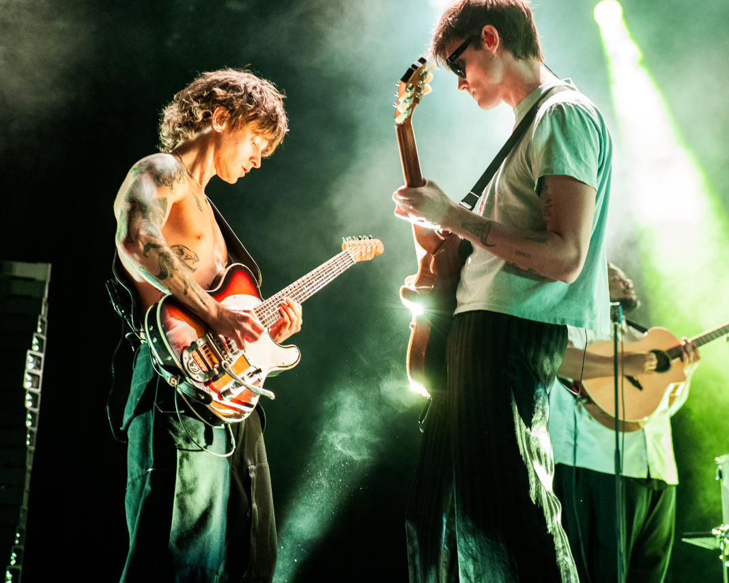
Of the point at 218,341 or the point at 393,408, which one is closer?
the point at 218,341

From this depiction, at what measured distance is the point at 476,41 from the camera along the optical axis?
2.31 m

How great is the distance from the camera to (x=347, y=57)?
5.15m

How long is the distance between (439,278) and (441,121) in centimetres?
339

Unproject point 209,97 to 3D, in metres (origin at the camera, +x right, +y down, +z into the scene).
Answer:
(-0.81, -1.01, 3.62)

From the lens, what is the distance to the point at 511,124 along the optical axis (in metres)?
5.53

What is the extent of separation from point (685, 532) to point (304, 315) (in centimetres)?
312

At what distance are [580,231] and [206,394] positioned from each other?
1.62 meters

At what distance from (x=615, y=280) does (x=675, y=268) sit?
115cm

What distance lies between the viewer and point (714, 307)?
5471mm

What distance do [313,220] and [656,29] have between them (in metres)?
3.18

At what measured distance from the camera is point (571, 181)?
1.89 metres

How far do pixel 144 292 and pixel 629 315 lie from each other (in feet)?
12.9

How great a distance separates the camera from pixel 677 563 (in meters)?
5.21

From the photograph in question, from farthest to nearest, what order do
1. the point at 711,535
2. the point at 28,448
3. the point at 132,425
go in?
1. the point at 711,535
2. the point at 132,425
3. the point at 28,448

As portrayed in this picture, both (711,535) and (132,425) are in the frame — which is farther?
(711,535)

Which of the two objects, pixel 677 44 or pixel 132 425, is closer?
pixel 132 425

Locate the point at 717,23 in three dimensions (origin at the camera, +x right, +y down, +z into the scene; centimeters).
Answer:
(278, -211, 551)

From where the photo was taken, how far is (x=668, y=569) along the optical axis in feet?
17.0

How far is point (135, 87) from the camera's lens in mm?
4589

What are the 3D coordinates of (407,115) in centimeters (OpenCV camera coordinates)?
(15, -62, 246)

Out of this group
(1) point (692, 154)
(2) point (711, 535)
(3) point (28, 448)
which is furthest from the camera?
(1) point (692, 154)

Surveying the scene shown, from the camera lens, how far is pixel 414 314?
95.1 inches
